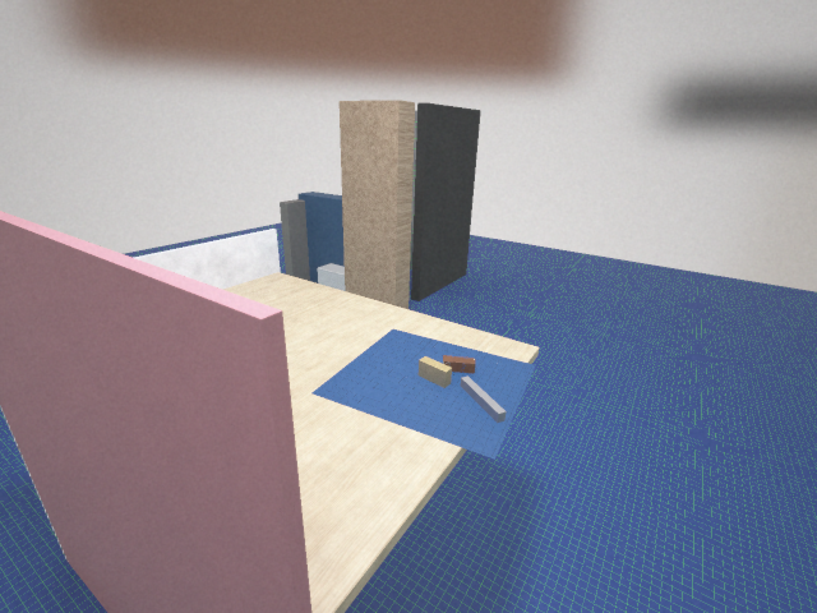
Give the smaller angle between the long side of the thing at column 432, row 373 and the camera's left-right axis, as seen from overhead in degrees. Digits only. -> 40
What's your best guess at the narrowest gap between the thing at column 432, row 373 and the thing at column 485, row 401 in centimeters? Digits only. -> 2.4
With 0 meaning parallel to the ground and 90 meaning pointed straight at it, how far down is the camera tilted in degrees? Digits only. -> 23
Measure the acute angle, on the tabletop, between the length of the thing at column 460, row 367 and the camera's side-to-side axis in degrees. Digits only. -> 7
